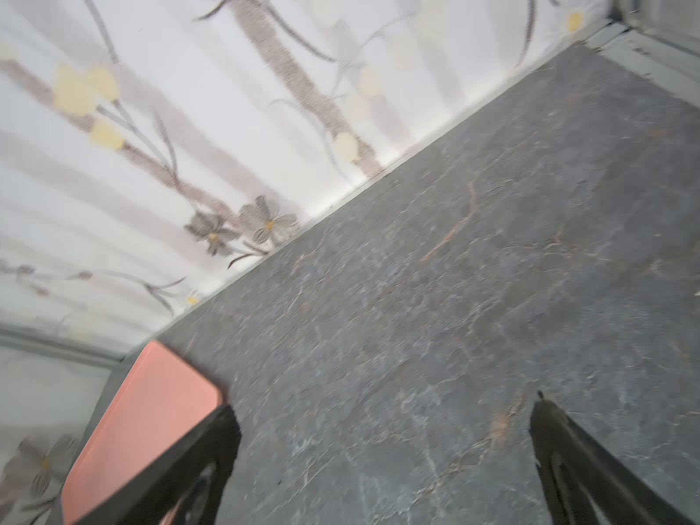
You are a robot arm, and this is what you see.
What's the range from the camera to the point at (32, 35)?
1. 64.9 cm
2. 37.4 cm
3. 112.8 cm
=> 2
depth from camera for the point at (238, 95)
1. 21.4 cm
2. 162.0 cm
3. 82.5 cm
4. 42.1 cm
=> 4
Say which is nearer to the lens: the point at (245, 185) or the point at (480, 60).
1. the point at (480, 60)
2. the point at (245, 185)
=> 1
camera to the point at (269, 60) distance pls
1. 27.8 cm
2. 39.1 cm
=> 2
